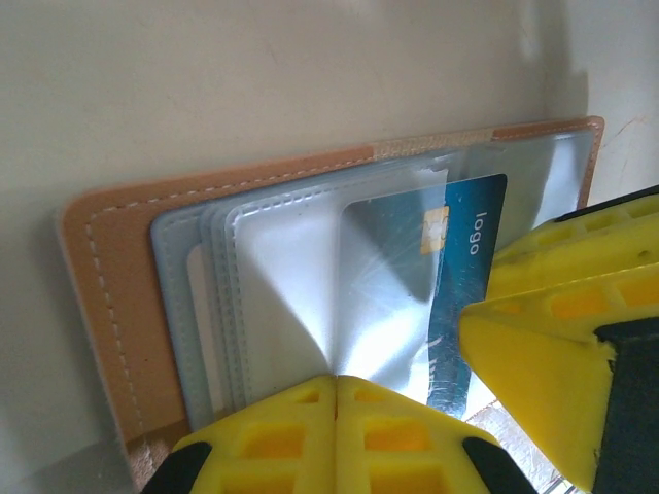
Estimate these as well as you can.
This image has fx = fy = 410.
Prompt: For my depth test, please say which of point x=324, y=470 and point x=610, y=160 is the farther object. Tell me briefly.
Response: Point x=610, y=160, I'd say.

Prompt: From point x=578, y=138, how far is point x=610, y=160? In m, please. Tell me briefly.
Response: Approximately 0.039 m.

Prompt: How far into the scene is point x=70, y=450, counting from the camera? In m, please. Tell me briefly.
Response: I'd say 0.072 m.

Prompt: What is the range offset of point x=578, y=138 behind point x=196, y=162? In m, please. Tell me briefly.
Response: Around 0.063 m deeper.

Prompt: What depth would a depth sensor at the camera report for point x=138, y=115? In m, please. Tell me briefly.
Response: Looks like 0.061 m.

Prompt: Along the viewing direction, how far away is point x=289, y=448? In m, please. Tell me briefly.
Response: Its depth is about 0.072 m.

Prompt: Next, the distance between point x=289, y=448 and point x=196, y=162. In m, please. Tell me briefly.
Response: Roughly 0.053 m in a straight line.

